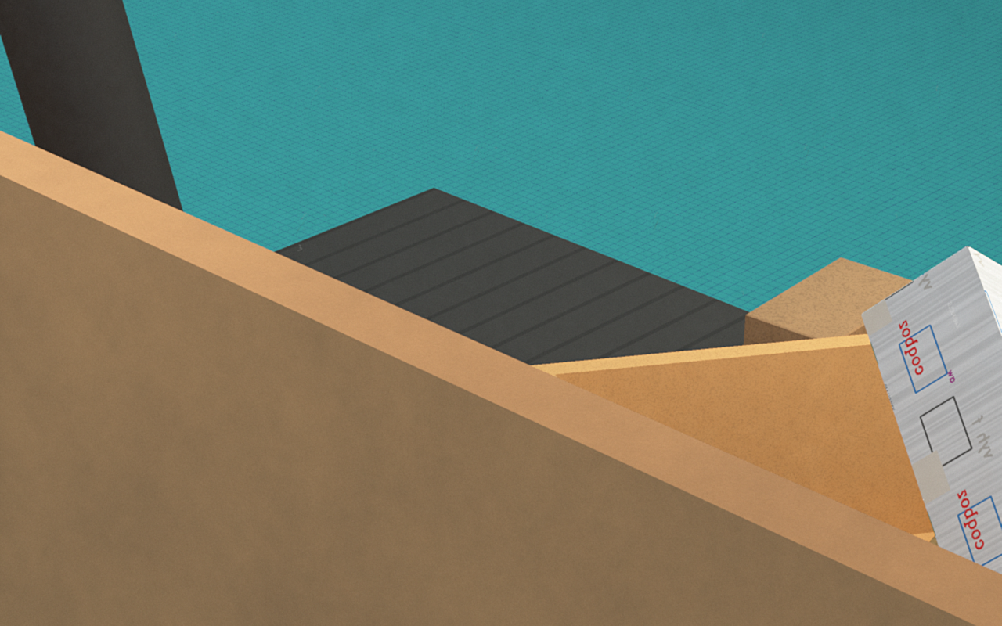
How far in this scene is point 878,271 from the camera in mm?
1347

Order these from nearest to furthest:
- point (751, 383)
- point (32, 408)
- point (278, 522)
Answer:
point (278, 522), point (32, 408), point (751, 383)

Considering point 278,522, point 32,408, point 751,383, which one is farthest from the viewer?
point 751,383

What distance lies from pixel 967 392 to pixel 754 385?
215mm

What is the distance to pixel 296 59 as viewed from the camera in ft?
12.263

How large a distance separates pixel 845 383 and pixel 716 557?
702 mm

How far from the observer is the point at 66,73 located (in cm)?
104.3

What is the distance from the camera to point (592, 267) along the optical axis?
157.1 centimetres

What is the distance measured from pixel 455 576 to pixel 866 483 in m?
0.685

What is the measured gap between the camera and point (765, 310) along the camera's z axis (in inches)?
51.22

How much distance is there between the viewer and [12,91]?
3601 mm

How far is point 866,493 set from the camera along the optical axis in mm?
1251

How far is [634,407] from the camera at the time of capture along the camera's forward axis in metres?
1.197

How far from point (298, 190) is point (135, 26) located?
73.1cm

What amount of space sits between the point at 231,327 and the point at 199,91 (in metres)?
3.026

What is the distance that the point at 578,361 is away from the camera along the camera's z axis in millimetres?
1190

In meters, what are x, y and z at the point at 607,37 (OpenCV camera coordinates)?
(0.171, -0.445, 3.846)

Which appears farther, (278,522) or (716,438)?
(716,438)

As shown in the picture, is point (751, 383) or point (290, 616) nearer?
point (290, 616)

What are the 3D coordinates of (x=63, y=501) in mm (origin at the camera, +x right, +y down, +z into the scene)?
(-131, 57, 716)

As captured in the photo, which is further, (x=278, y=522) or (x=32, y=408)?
(x=32, y=408)

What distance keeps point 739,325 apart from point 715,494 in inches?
38.41

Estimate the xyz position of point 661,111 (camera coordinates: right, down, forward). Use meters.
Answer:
(0.239, -0.300, 3.558)
